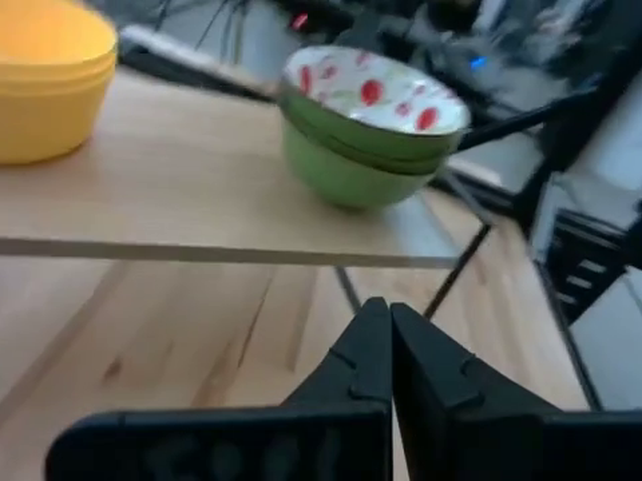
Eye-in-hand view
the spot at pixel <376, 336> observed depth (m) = 0.08
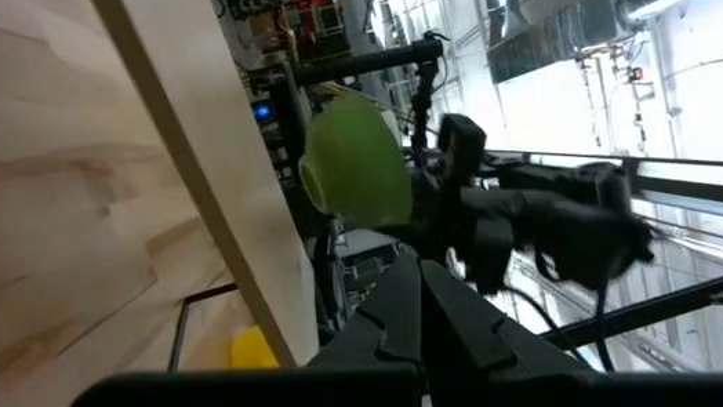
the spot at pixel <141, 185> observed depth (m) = 0.48
